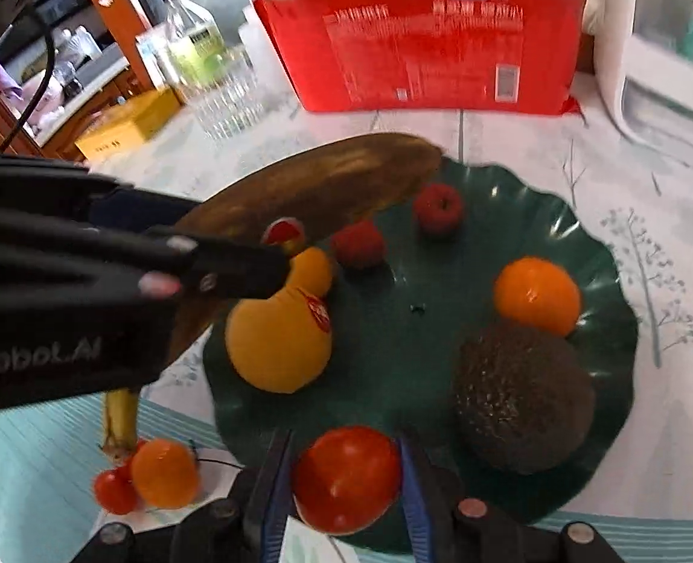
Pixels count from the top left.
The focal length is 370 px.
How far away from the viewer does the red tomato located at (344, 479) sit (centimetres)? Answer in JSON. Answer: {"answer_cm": 9.3}
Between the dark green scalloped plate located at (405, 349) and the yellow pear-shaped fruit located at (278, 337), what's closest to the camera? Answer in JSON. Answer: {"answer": "yellow pear-shaped fruit"}
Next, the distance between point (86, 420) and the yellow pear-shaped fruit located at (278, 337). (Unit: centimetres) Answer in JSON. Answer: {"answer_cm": 19.5}
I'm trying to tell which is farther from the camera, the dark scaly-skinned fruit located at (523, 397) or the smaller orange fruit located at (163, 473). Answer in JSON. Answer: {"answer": "smaller orange fruit"}
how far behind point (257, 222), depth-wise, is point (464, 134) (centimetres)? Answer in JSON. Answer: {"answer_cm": 18.6}
